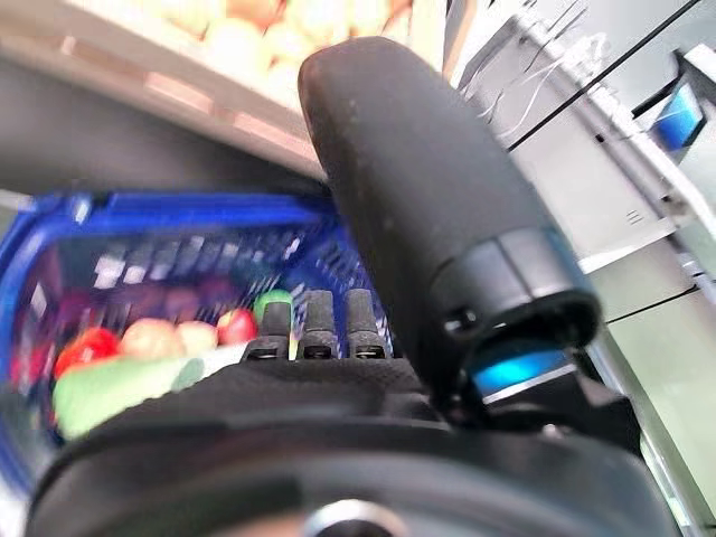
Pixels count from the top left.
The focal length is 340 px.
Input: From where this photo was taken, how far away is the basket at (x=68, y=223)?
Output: 28.5 cm
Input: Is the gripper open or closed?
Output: The gripper looks open, with its thumb apart from the other fingers.
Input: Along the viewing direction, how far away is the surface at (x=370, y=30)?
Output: 42.2 cm
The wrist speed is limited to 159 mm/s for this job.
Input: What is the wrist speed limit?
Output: The wrist speed limit is 159 mm/s.
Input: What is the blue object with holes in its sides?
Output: It is a plastic basket.
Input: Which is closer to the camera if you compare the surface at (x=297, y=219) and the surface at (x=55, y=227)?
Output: the surface at (x=55, y=227)
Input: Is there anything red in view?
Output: Yes, there are red items that look like fruit or vegetables.
